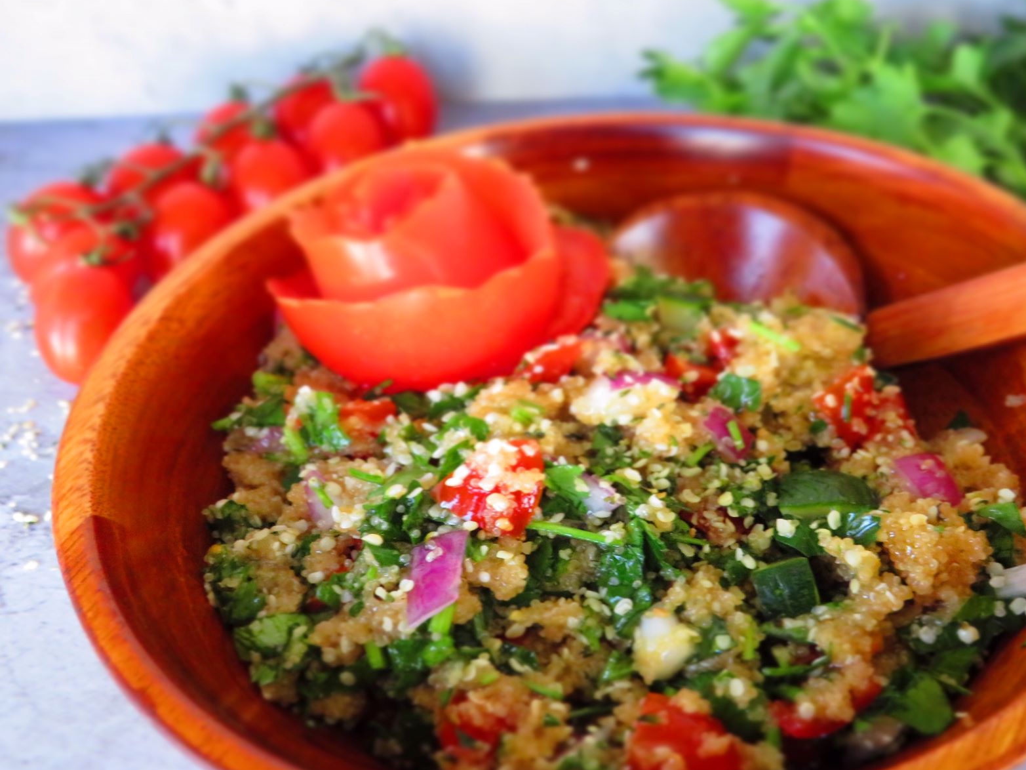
The span of the tomato rose garnish seen at <436, 272> along its longest direction is seventy-five millimetres.
To fit around the diced red onion seen at <434, 575>, the fingers should spread nine millimetres.
Physically, the diced red onion seen at <434, 575> is about nineteen millimetres in length.
Of the diced red onion seen at <434, 575> and the tomato rose garnish seen at <436, 272>, the one with the larger depth is the tomato rose garnish.
In camera coordinates, the tabbouleh salad seen at <621, 559> has a depth of two hundred forty-three millimetres.
The distance from the tomato rose garnish seen at <436, 272> to the red tomato seen at <815, 723> is one hundred thirty-four millimetres.
